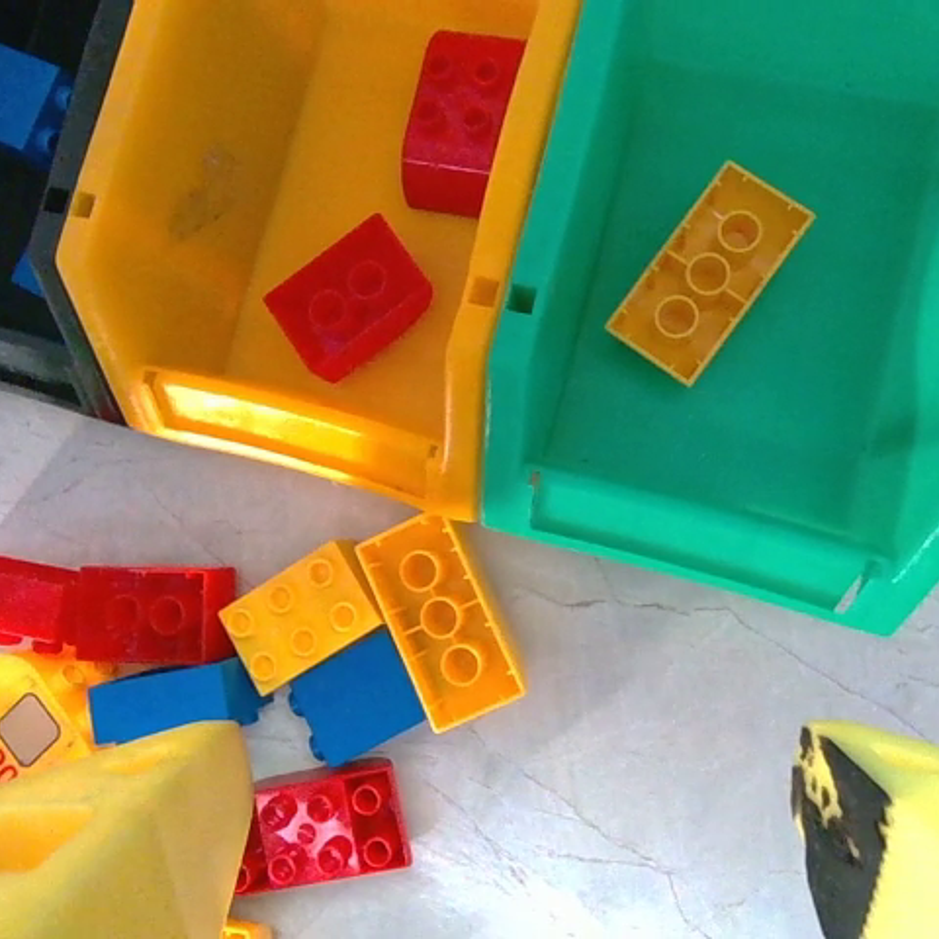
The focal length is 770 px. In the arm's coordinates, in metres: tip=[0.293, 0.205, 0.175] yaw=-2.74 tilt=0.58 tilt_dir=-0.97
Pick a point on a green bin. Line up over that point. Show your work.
Green bin: pixel (869, 294)
Where the gripper would land: (581, 634)
Error right in the image: about 0.095 m
Error up in the image: about 0.108 m
Image right, in the arm's axes = (cos(yaw), sin(yaw)) = (cos(-2.74), sin(-2.74)) = (-0.920, -0.391)
Image up, in the arm's axes = (-sin(yaw), cos(yaw)) = (0.391, -0.920)
Move = error right * image right + error up * image up = 0.095 * (-0.920, -0.391) + 0.108 * (0.391, -0.920) = (-0.045, -0.137) m
New position = tip + move = (0.293, 0.205) + (-0.045, -0.137) = (0.248, 0.068) m
Distance to move = sqrt((-0.045)^2 + (-0.137)^2) = 0.144 m
Lined up before moving (within 0.02 m)? 0.144 >= 0.02, so no
